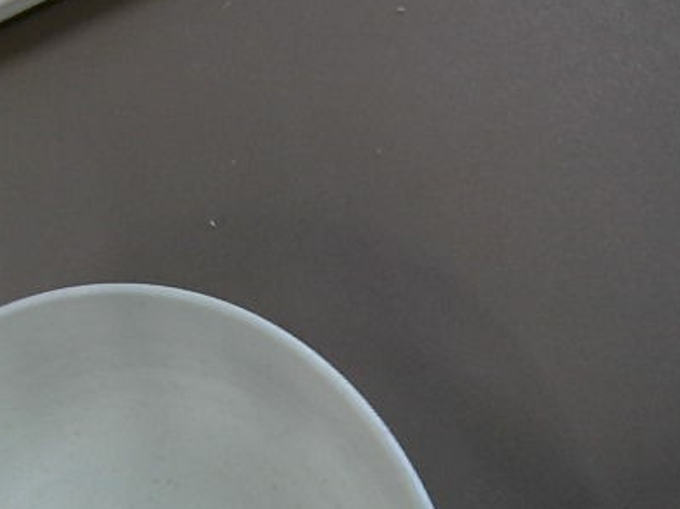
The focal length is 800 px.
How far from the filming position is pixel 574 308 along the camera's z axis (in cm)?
19.9

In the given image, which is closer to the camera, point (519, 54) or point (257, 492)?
point (257, 492)

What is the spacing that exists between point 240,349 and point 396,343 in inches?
1.65

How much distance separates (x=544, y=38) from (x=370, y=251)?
77mm

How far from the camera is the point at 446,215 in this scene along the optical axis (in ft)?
0.72

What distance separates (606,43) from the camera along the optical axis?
0.22m

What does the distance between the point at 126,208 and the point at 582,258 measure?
0.14m

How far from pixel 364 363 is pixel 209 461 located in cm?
4.8

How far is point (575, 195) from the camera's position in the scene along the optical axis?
20.8 centimetres

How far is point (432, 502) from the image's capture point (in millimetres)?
197

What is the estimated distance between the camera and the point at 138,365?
21.0 centimetres

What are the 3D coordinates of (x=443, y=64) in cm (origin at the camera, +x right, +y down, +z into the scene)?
(3.0, -5.5, 23.2)

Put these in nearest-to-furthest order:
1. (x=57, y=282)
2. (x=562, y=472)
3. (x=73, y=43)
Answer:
(x=562, y=472) → (x=57, y=282) → (x=73, y=43)

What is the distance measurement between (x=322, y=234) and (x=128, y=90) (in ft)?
0.29

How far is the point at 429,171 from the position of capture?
224 millimetres

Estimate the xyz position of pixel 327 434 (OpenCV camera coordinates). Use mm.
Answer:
(-3, 44, 192)

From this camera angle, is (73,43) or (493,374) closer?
(493,374)

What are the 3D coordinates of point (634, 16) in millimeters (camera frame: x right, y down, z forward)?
(80, -65, 217)

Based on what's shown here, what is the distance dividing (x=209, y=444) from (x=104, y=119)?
0.12 meters

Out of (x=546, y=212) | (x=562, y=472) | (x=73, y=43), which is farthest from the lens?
(x=73, y=43)

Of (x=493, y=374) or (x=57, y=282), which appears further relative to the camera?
(x=57, y=282)

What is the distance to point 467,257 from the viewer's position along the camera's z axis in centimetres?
21.3

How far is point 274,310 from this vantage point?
8.97 inches
